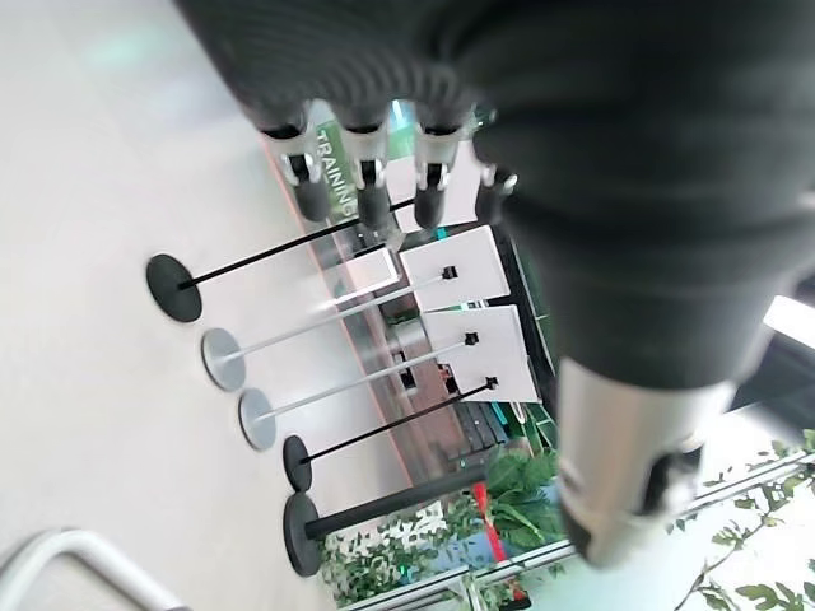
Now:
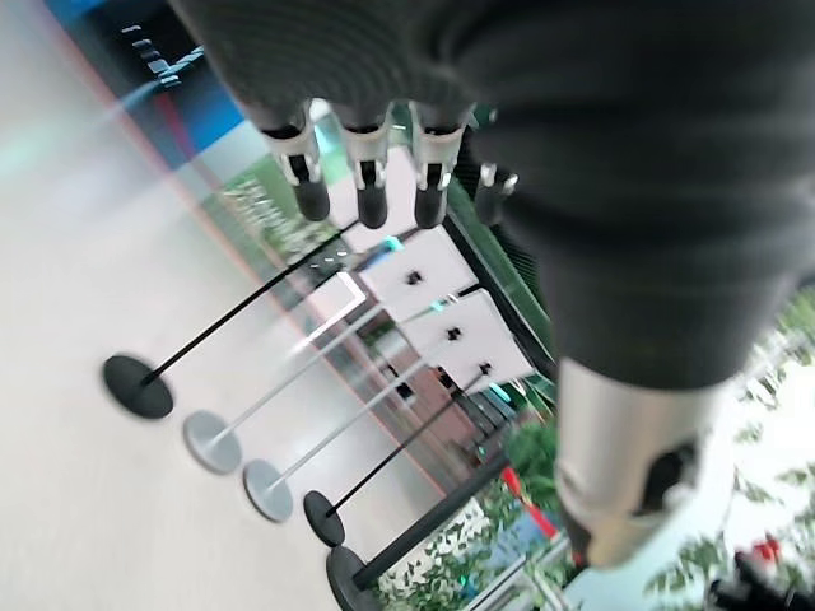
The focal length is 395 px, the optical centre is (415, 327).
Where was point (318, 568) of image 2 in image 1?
[278, 504]
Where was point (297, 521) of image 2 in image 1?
[274, 456]
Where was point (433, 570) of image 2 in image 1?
[378, 548]
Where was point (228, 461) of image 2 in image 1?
[231, 381]
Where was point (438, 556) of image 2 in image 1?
[387, 538]
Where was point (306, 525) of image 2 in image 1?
[280, 462]
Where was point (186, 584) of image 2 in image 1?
[161, 474]
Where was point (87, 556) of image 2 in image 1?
[87, 417]
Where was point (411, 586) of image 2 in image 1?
[354, 554]
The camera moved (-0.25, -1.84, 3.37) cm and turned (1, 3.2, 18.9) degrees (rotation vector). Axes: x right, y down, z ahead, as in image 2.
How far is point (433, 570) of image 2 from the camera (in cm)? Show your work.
Same point in image 1: (378, 548)
Lens distortion: small
Without the rotation = (378, 548) rotated by (-1, -3.2, -18.9) degrees = (431, 561)
Disparity in y = 561 - 570 = -9 px, too small to triangulate
Estimated depth ≈ 146.6 cm
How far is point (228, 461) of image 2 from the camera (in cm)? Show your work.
Same point in image 1: (231, 381)
Lens distortion: small
Without the rotation = (231, 381) rotated by (-1, -3.2, -18.9) degrees = (233, 452)
Disparity in y = 452 - 461 = -9 px, too small to triangulate
Estimated depth ≈ 140.0 cm
